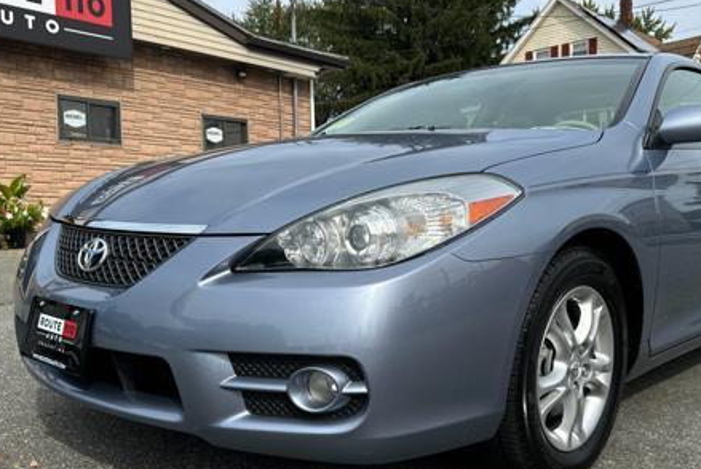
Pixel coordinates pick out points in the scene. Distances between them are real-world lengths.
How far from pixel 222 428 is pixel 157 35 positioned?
1046cm

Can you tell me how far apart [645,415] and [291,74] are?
11.5 metres

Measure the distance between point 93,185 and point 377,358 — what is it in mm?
1485

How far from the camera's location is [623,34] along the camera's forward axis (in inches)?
1185

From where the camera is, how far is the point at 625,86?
3.01 metres

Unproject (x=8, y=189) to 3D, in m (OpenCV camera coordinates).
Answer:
(-4.25, -0.56, 9.75)

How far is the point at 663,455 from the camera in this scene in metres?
2.58

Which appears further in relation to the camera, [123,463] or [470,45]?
[470,45]

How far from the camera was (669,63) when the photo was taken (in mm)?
3286

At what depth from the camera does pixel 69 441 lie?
2.60m

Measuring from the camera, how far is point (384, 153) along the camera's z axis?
2.35 meters

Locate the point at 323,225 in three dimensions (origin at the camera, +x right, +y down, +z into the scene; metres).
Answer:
(-0.07, -0.02, 1.97)

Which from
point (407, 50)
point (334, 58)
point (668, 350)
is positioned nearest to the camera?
point (668, 350)

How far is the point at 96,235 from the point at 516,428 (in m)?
1.34

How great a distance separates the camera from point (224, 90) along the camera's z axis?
12.9m

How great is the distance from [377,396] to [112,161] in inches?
402

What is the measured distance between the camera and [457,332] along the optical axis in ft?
6.28

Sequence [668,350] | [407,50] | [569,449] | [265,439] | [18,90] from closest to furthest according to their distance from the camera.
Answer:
[265,439]
[569,449]
[668,350]
[18,90]
[407,50]

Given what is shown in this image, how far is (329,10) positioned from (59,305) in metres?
27.7

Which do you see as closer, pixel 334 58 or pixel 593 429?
pixel 593 429

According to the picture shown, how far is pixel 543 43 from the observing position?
3231 centimetres

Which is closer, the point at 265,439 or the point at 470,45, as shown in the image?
the point at 265,439

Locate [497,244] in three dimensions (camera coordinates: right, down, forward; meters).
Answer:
(0.38, 0.03, 1.99)
